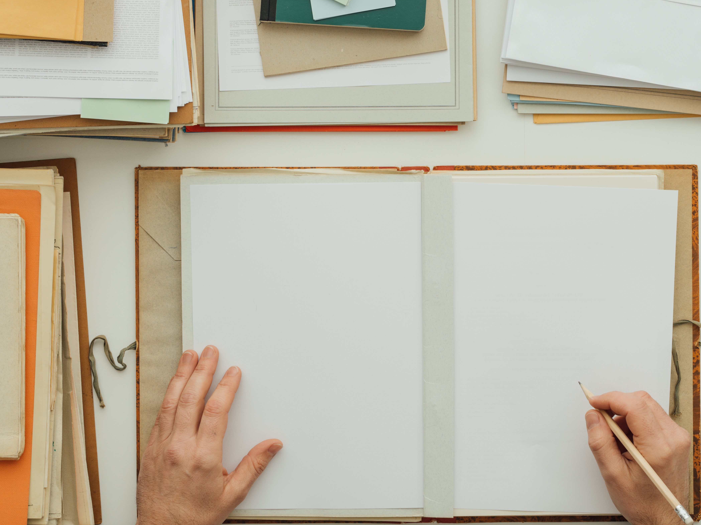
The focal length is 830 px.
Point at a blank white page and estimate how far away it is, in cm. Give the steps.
Location: (553, 333)
Endpoints: (514, 510), (585, 188)
Size in pixels = √((585 − 514)² + (510 − 188)²) = 330 px
Real size ≈ 28.8 cm
Distance from the camera = focal length × real size / size in pixels = 830 × 28.8 / 330 = 72.4 cm
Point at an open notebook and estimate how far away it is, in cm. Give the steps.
Location: (428, 332)
Endpoints: (184, 335), (667, 328)
Size in pixels = √((667 − 184)² + (335 − 328)²) = 483 px
Real size ≈ 42.2 cm
Distance from the camera = focal length × real size / size in pixels = 830 × 42.2 / 483 = 72.5 cm
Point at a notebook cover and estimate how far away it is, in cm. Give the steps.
Location: (170, 307)
Endpoints: (136, 287), (697, 332)
Size in pixels = √((697 − 136)² + (332 − 287)²) = 563 px
Real size ≈ 49.8 cm
Distance from the camera = focal length × real size / size in pixels = 830 × 49.8 / 563 = 73.4 cm
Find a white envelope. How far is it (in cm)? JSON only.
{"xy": [635, 18], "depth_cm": 70.9}
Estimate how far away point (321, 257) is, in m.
0.73
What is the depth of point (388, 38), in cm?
72.3
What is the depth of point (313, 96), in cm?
72.5
